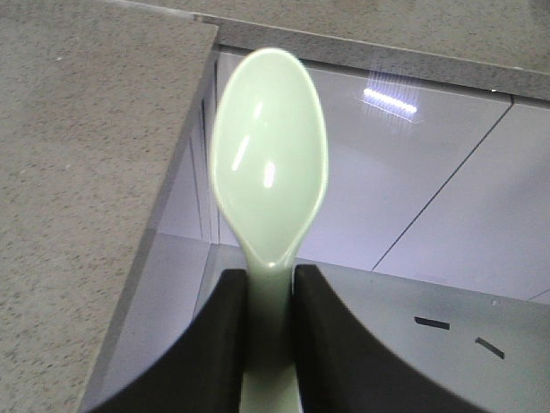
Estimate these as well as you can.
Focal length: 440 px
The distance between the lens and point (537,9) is 573 millimetres.
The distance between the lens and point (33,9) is 497 millimetres.
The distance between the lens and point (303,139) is 122 millimetres.
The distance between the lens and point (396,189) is 796 millimetres.
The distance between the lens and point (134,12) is 510 millimetres.
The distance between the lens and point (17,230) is 369 millimetres.
